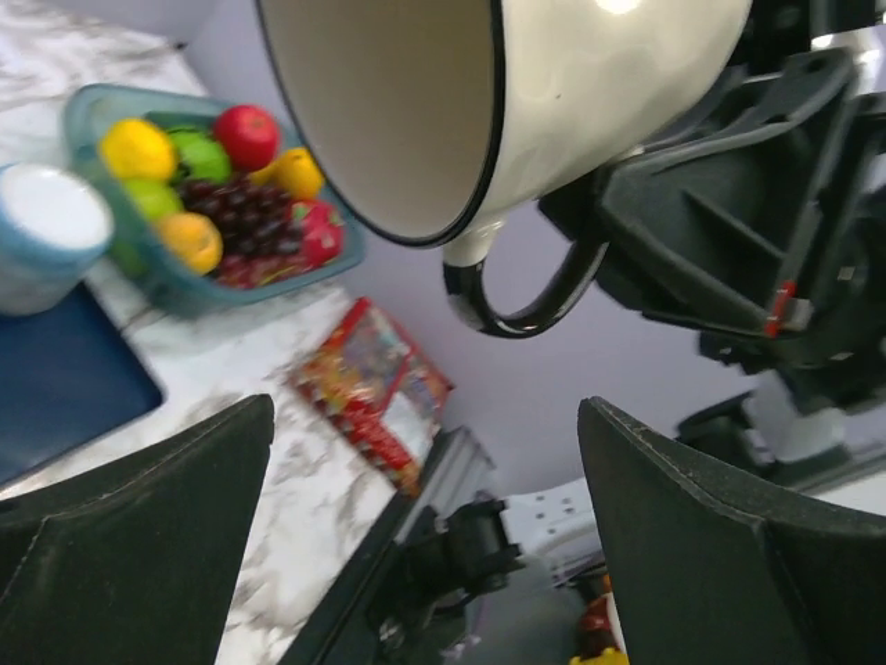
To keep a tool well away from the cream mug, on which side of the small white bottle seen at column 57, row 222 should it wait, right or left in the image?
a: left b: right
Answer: a
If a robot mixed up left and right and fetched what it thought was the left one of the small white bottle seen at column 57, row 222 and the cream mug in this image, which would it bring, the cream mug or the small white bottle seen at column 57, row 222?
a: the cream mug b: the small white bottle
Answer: a
